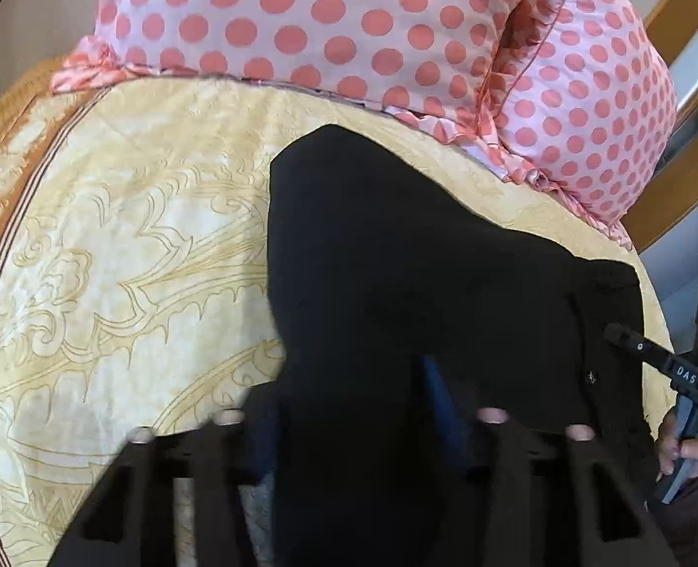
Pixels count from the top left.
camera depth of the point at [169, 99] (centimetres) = 18
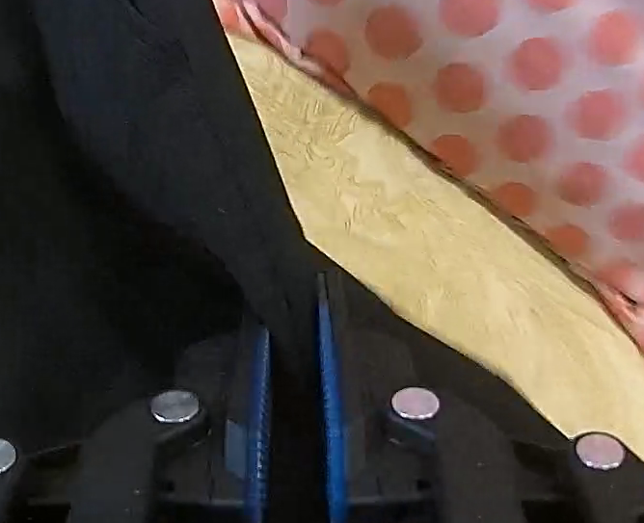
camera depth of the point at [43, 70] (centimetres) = 16
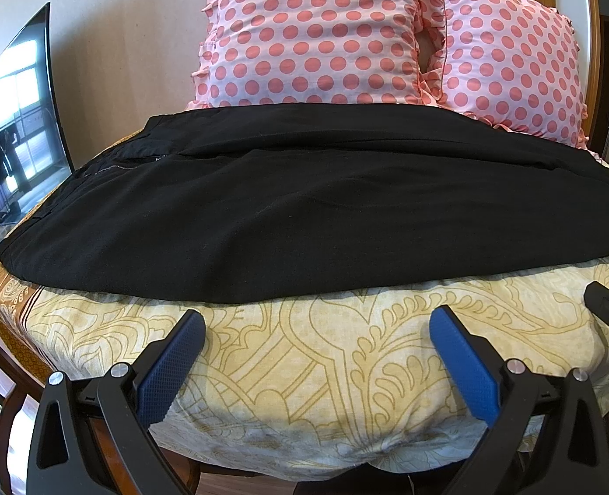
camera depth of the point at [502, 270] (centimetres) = 13
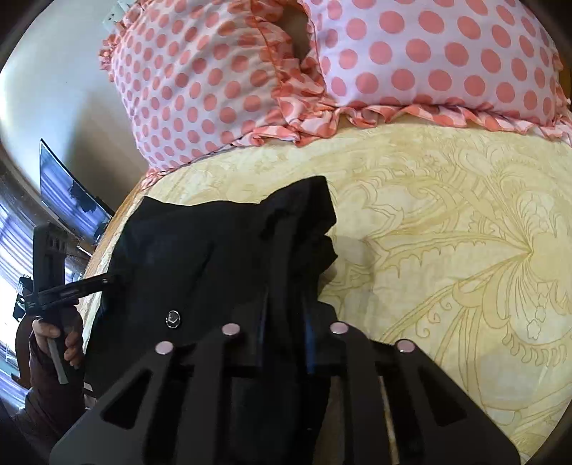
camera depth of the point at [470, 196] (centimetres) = 12
